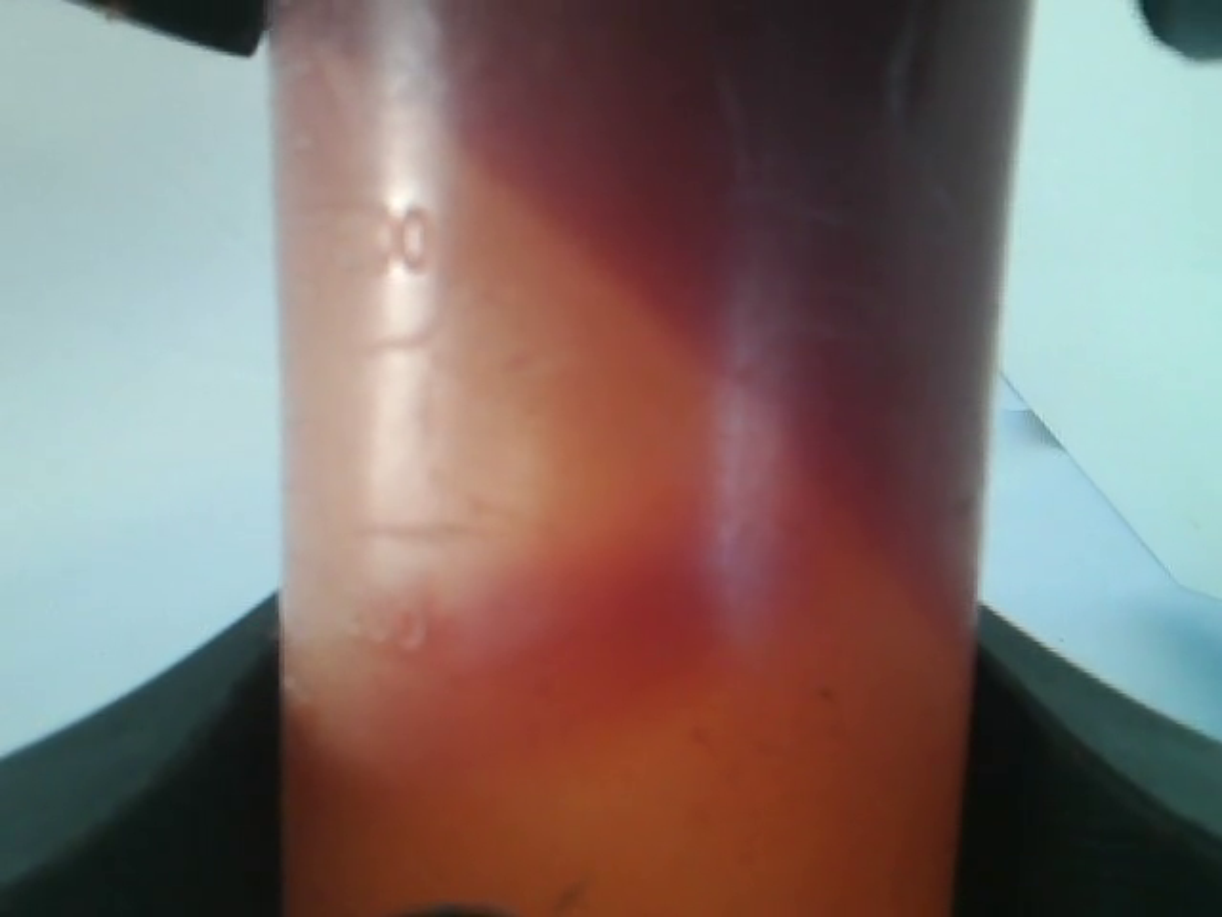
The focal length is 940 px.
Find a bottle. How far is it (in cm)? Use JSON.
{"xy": [631, 478], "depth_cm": 7.5}
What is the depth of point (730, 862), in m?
0.080
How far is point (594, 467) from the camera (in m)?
0.074
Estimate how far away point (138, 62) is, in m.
0.373
